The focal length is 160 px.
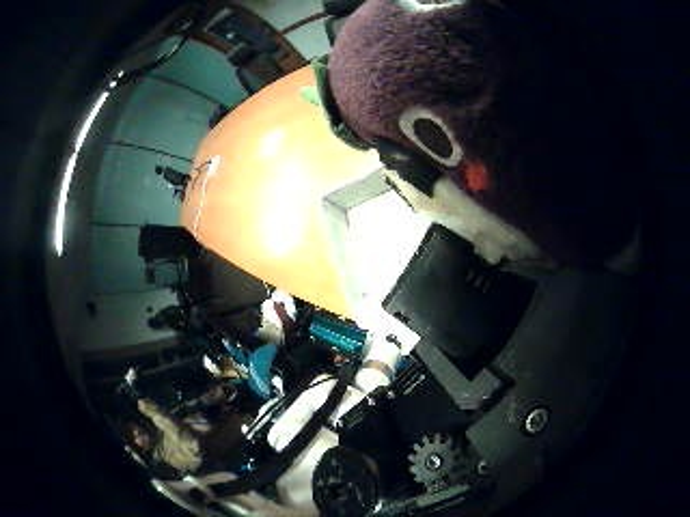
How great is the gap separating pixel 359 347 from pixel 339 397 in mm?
306

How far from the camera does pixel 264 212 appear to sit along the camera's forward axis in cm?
73.8

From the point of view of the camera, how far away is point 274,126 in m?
0.77

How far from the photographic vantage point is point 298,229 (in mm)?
639

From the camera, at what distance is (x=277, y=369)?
54.3 cm

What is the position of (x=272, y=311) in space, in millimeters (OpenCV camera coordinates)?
(-613, 503, 1277)

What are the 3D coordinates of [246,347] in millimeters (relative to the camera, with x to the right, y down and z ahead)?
(-477, 468, 644)

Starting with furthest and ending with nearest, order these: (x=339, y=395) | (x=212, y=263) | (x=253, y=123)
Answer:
(x=212, y=263) → (x=253, y=123) → (x=339, y=395)

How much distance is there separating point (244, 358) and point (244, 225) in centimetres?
72.5

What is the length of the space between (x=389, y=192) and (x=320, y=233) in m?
0.28

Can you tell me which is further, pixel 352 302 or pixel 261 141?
pixel 261 141

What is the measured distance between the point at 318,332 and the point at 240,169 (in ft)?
3.65

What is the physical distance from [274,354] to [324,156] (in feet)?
2.85

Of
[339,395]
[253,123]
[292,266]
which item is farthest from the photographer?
[253,123]

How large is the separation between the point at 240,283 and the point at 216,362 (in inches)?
76.70

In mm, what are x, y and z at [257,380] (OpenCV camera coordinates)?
(-399, 591, 561)

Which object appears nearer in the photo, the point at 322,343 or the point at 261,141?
the point at 322,343

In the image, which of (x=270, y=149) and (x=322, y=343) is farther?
(x=270, y=149)

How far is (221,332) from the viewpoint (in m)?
0.77

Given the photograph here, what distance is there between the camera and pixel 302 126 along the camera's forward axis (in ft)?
2.18

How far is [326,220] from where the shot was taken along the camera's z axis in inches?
15.12

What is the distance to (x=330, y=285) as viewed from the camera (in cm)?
56.8

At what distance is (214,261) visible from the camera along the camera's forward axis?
291.5 centimetres
